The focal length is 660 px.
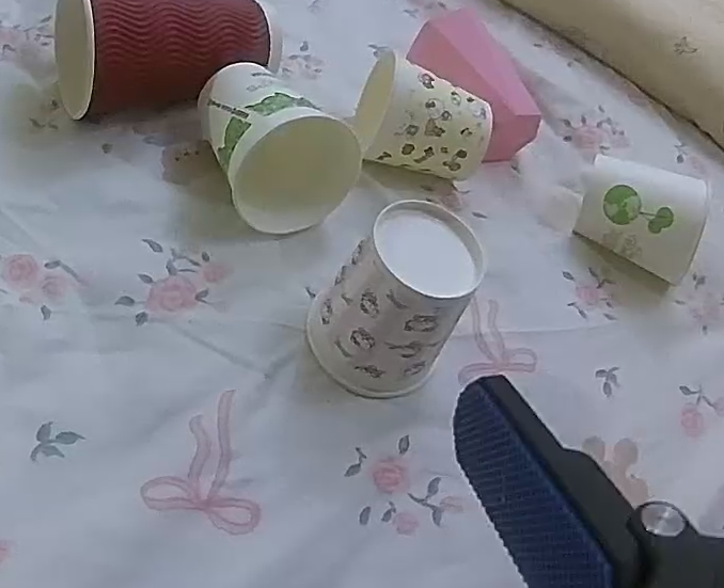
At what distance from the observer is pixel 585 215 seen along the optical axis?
0.399 meters

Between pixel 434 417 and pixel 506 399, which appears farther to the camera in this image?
pixel 434 417

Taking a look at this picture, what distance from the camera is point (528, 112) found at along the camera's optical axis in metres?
0.416

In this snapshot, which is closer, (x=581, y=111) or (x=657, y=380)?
(x=657, y=380)

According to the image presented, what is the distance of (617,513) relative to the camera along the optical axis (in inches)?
3.34

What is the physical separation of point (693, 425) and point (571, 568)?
0.321 metres

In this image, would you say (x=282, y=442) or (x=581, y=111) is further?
(x=581, y=111)

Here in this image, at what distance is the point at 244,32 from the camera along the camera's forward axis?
0.364 metres

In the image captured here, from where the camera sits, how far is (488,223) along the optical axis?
0.398 metres

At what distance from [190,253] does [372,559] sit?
17.4cm

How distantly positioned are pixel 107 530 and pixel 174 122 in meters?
0.246

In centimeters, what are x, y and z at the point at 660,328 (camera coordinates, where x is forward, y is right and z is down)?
(39.0, 19.3, 2.8)

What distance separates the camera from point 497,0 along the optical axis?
0.559m

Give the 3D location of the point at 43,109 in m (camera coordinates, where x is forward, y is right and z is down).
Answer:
(0.347, -0.188, -0.109)

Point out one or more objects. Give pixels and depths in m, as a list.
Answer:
- dark red cup (160, 45): 0.329 m
- green-leaf cup (278, 152): 0.312 m
- patterned white cup (395, 301): 0.269 m
- green logo (628, 205): 0.383 m
- pink cup (475, 72): 0.418 m
- floral bedsheet (64, 466): 0.240 m

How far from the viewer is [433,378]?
0.327 metres

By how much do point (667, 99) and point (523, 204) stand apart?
216 millimetres

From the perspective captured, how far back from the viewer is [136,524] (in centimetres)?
23.7
